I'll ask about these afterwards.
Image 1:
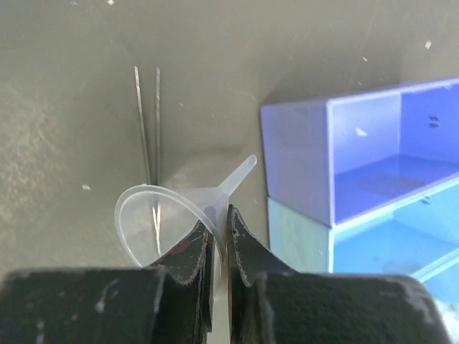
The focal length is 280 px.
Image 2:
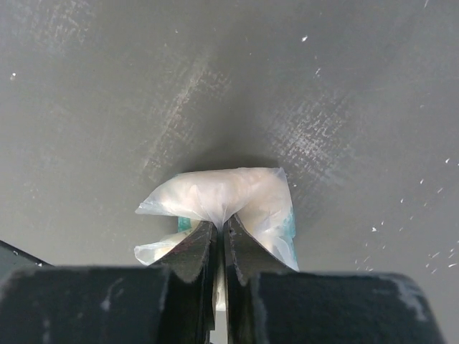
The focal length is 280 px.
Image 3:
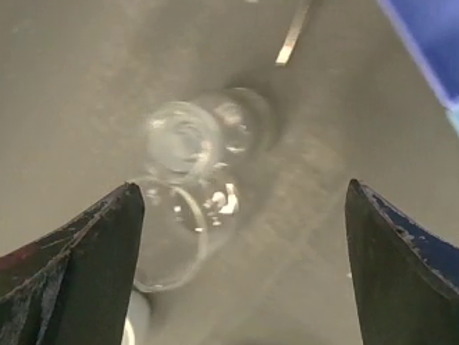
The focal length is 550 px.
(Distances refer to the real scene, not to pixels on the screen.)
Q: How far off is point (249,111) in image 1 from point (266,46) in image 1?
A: 0.047m
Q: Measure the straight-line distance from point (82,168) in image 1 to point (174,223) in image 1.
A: 0.068m
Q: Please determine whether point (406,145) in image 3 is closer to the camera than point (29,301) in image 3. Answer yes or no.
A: no
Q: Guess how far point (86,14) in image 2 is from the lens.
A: 0.128m
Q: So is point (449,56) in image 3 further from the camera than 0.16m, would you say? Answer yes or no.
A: yes
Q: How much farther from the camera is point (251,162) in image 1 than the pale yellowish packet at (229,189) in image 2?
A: 0.076m
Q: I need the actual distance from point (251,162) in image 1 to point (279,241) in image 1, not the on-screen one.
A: 0.066m
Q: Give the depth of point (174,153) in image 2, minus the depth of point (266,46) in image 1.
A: -0.048m
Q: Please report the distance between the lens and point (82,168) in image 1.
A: 0.165m
